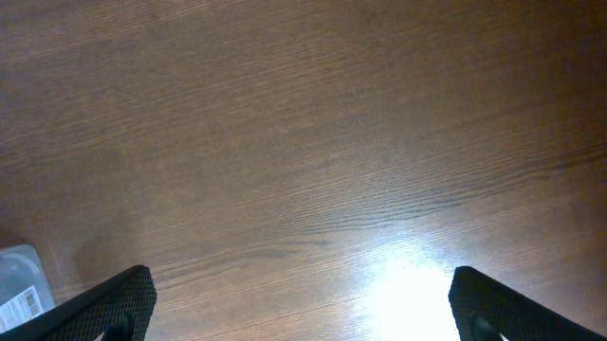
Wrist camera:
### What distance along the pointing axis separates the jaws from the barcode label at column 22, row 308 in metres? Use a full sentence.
For the fingertips to be even with the barcode label at column 22, row 308, the arm must advance 0.141 m.

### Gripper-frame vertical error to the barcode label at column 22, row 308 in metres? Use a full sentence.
In the eye-in-hand camera, the up/down gap between the gripper's aim and the barcode label at column 22, row 308 is 0.176 m down.

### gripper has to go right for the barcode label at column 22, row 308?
no

